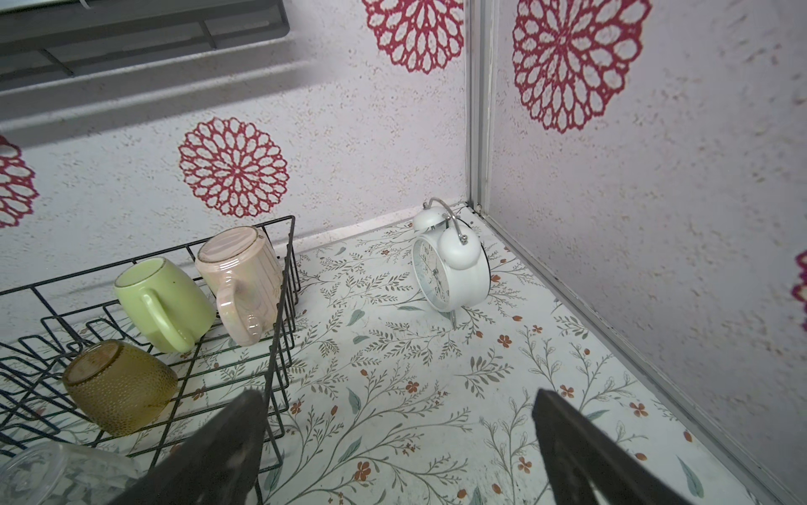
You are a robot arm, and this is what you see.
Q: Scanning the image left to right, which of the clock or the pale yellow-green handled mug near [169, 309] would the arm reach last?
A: the clock
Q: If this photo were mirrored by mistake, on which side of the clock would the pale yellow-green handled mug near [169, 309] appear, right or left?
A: right
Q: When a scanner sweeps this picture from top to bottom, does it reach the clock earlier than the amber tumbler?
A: yes
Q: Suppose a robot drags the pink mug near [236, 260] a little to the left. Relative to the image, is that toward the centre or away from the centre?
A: away from the centre
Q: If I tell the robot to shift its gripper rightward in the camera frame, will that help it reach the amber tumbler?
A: no
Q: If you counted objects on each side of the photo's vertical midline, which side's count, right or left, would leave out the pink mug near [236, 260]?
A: right
